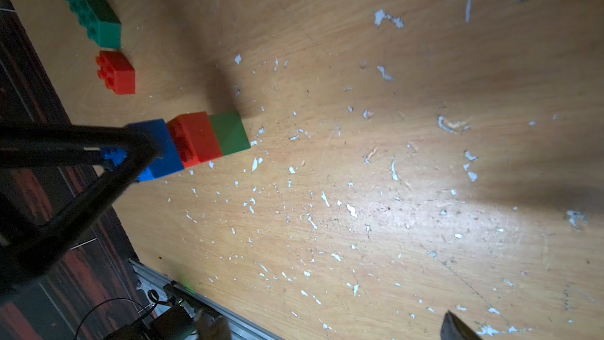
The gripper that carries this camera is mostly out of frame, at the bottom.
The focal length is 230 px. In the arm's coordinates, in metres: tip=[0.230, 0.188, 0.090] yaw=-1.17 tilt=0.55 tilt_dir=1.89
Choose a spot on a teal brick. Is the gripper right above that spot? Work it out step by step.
Teal brick: pixel (97, 18)
Spot straight below the gripper: (394, 229)
Error right in the image ≈ -0.328 m
Error up in the image ≈ 0.144 m
Image right, in the arm's axes = (cos(yaw), sin(yaw)) = (cos(-1.17), sin(-1.17)) = (0.390, -0.921)
Image up, in the arm's axes = (-sin(yaw), cos(yaw)) = (0.921, 0.390)
Move = error right × image right + error up × image up = -0.328 × (0.390, -0.921) + 0.144 × (0.921, 0.390) = (0.005, 0.358) m
Goal = tip + move = (0.230, 0.188) + (0.005, 0.358) = (0.235, 0.546) m
Length of the move = √(0.005² + 0.358²) = 0.358 m
Lined up (within 0.02 m)? 0.358 ≥ 0.02, so no
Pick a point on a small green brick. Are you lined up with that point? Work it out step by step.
Small green brick: pixel (230, 133)
Spot straight below the gripper: (394, 229)
Error right in the image ≈ -0.142 m
Error up in the image ≈ 0.052 m
Image right, in the arm's axes = (cos(yaw), sin(yaw)) = (cos(-1.17), sin(-1.17)) = (0.390, -0.921)
Image up, in the arm's axes = (-sin(yaw), cos(yaw)) = (0.921, 0.390)
Move = error right × image right + error up × image up = -0.142 × (0.390, -0.921) + 0.052 × (0.921, 0.390) = (-0.007, 0.151) m
Goal = tip + move = (0.230, 0.188) + (-0.007, 0.151) = (0.223, 0.339) m
Length of the move = √((-0.007)² + 0.151²) = 0.151 m
Lined up (within 0.02 m)? 0.151 ≥ 0.02, so no
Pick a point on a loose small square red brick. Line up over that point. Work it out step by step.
Loose small square red brick: pixel (117, 71)
Spot straight below the gripper: (394, 229)
Error right in the image ≈ -0.323 m
Error up in the image ≈ 0.098 m
Image right, in the arm's axes = (cos(yaw), sin(yaw)) = (cos(-1.17), sin(-1.17)) = (0.390, -0.921)
Image up, in the arm's axes = (-sin(yaw), cos(yaw)) = (0.921, 0.390)
Move = error right × image right + error up × image up = -0.323 × (0.390, -0.921) + 0.098 × (0.921, 0.390) = (-0.036, 0.336) m
Goal = tip + move = (0.230, 0.188) + (-0.036, 0.336) = (0.194, 0.524) m
Length of the move = √((-0.036)² + 0.336²) = 0.338 m
Already lined up (within 0.02 m)? 0.338 ≥ 0.02, so no
